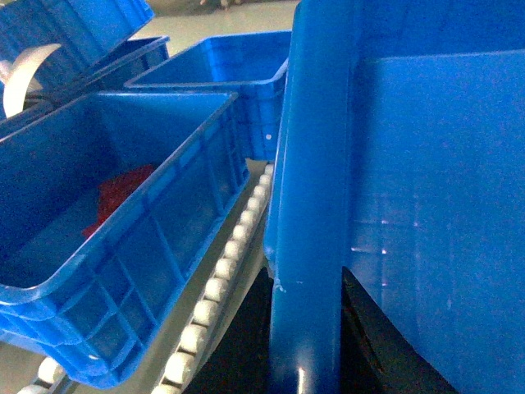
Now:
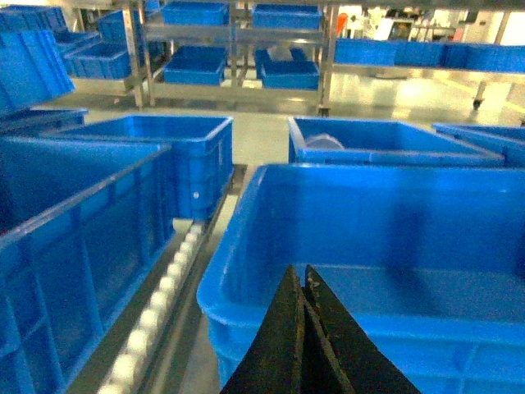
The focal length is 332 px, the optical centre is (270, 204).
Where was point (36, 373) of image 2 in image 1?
[135, 323]
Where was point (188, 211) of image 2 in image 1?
[261, 153]
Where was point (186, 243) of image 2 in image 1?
[259, 187]
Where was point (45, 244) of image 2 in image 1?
[122, 234]
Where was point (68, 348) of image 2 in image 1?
[158, 299]
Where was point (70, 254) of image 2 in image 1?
[146, 232]
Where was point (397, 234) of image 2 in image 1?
hidden
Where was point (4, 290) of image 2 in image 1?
[96, 279]
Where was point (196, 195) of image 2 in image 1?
[268, 137]
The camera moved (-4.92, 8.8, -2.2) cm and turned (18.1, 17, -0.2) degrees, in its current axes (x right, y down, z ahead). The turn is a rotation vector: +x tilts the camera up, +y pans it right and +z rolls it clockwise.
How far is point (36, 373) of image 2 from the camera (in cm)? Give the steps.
In image 1: (135, 323)
Lens distortion: small
Corrected for the turn = (135, 323) rotated by (-18.1, -17, 0.2) degrees = (-53, 509)
Parallax in y = 509 - 373 = 136 px
Pixels from centre = 509 - 204 = 305 px
Depth = (focal length · move down - pixels from centre · move ahead) / parallax = (332 · 8.8 - 305 · (-2.2)) / 136 = (2921.6 - (-671)) / 136 = 3592.6 / 136 = 26.4 cm
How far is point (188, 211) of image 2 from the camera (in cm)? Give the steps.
In image 1: (261, 153)
Lens distortion: small
Corrected for the turn = (261, 153) rotated by (-18.1, -17, 0.2) degrees = (158, 259)
Parallax in y = 259 - 211 = 48 px
Pixels from centre = 259 - 204 = 55 px
Depth = (focal length · move down - pixels from centre · move ahead) / parallax = (332 · 8.8 - 55 · (-2.2)) / 48 = (2921.6 - (-121)) / 48 = 3042.6 / 48 = 63.4 cm
